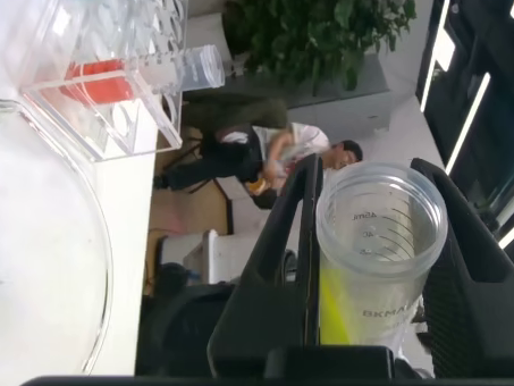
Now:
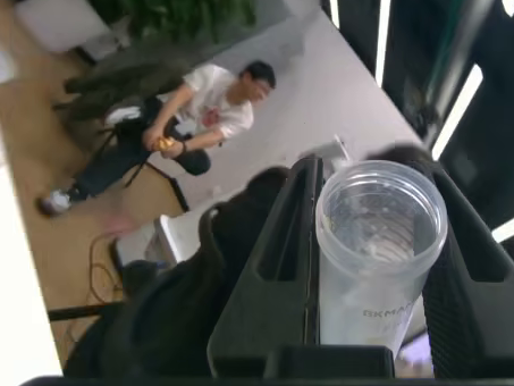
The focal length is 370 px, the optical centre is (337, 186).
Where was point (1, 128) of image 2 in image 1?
hidden
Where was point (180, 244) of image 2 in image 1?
[218, 262]
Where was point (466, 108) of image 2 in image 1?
out of view
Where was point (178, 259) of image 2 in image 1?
[211, 275]
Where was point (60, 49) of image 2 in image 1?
hidden
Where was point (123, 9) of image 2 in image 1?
[251, 48]
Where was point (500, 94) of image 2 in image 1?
out of view
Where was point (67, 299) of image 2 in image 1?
hidden
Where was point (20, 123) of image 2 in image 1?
hidden
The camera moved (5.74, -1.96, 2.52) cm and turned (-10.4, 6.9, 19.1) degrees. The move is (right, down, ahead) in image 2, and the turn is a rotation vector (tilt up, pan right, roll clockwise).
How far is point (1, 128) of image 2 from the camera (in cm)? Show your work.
Same point in image 1: hidden, so can't triangulate
Estimated depth ≈ 157.0 cm
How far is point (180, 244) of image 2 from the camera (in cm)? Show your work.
Same point in image 1: (218, 262)
Lens distortion: small
Corrected for the turn = (218, 262) rotated by (10.4, -6.9, -19.1) degrees = (193, 239)
Disparity in x = 193 - 180 = 13 px
Pixels from centre = 193 - 337 = -144 px
Depth = (focal length · move right - pixels from centre · move ahead) / disparity = (370 · 5.74 - (-144) · 2.52) / 13 = (2123.8 - (-362.88)) / 13 = 2486.68 / 13 = 191.3 cm
